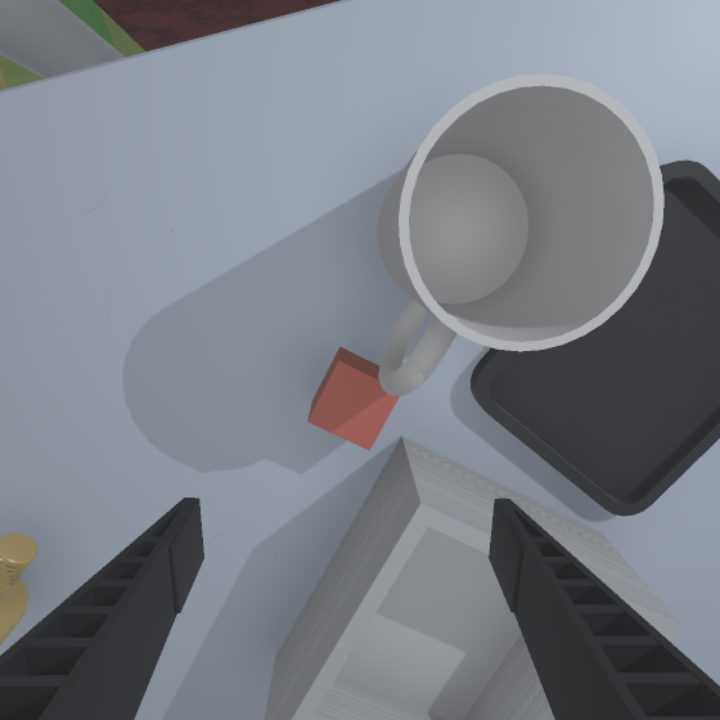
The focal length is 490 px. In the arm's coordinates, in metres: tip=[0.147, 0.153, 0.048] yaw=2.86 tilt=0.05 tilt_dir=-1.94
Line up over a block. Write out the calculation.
Block: pixel (351, 400)
Spot straight below the gripper: (347, 399)
Gap right in the picture: about 0.002 m
Gap up in the picture: about 0.001 m
Picture right, in the arm's axes = (cos(yaw), sin(yaw)) = (cos(2.86), sin(2.86)) = (-0.961, 0.278)
Picture up, in the arm's axes = (-sin(yaw), cos(yaw)) = (-0.278, -0.961)
Move = gap right * picture right + gap up * picture up = 0.002 * (-0.961, 0.278) + 0.001 * (-0.278, -0.961) = (-0.002, 0.000) m
New position = tip + move = (0.147, 0.153) + (-0.002, 0.000) = (0.145, 0.153) m
Distance to move = sqrt((-0.002)^2 + 0.000^2) = 0.002 m
Lined up before the move (within 0.02 m)? 0.002 < 0.02, so yes
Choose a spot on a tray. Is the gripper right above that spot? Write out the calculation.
Tray: pixel (630, 368)
Spot straight below the gripper: (347, 399)
Gap right in the picture: about 0.151 m
Gap up in the picture: about 0.009 m
Picture right, in the arm's axes = (cos(yaw), sin(yaw)) = (cos(2.86), sin(2.86)) = (-0.961, 0.278)
Picture up, in the arm's axes = (-sin(yaw), cos(yaw)) = (-0.278, -0.961)
Move = gap right * picture right + gap up * picture up = 0.151 * (-0.961, 0.278) + 0.009 * (-0.278, -0.961) = (-0.148, 0.033) m
New position = tip + move = (0.147, 0.153) + (-0.148, 0.033) = (-0.001, 0.186) m
Distance to move = sqrt((-0.148)^2 + 0.033^2) = 0.152 m
Lined up (within 0.02 m)? 0.152 >= 0.02, so no
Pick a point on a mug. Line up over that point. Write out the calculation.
Mug: pixel (518, 223)
Spot straight below the gripper: (347, 399)
Gap right in the picture: about 0.084 m
Gap up in the picture: about 0.084 m
Picture right, in the arm's axes = (cos(yaw), sin(yaw)) = (cos(2.86), sin(2.86)) = (-0.961, 0.278)
Picture up, in the arm's axes = (-sin(yaw), cos(yaw)) = (-0.278, -0.961)
Move = gap right * picture right + gap up * picture up = 0.084 * (-0.961, 0.278) + 0.084 * (-0.278, -0.961) = (-0.104, -0.057) m
New position = tip + move = (0.147, 0.153) + (-0.104, -0.057) = (0.043, 0.096) m
Distance to move = sqrt((-0.104)^2 + (-0.057)^2) = 0.119 m
Lined up before the move (within 0.02 m)? 0.119 >= 0.02, so no
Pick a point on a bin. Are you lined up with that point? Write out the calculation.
Bin: pixel (432, 607)
Spot straight below the gripper: (347, 399)
Gap right in the picture: about 0.052 m
Gap up in the picture: about -0.139 m
Picture right, in the arm's axes = (cos(yaw), sin(yaw)) = (cos(2.86), sin(2.86)) = (-0.961, 0.278)
Picture up, in the arm's axes = (-sin(yaw), cos(yaw)) = (-0.278, -0.961)
Move = gap right * picture right + gap up * picture up = 0.052 * (-0.961, 0.278) + (-0.139) * (-0.278, -0.961) = (-0.011, 0.148) m
New position = tip + move = (0.147, 0.153) + (-0.011, 0.148) = (0.136, 0.301) m
Distance to move = sqrt((-0.011)^2 + 0.148^2) = 0.148 m
Lined up (within 0.02 m)? 0.148 >= 0.02, so no
